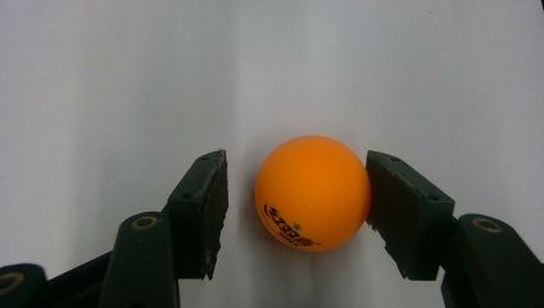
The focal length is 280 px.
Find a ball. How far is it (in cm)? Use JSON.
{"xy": [312, 191], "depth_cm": 8.4}
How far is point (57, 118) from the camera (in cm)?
13.1
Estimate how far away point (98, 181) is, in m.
0.13
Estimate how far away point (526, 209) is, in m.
0.12
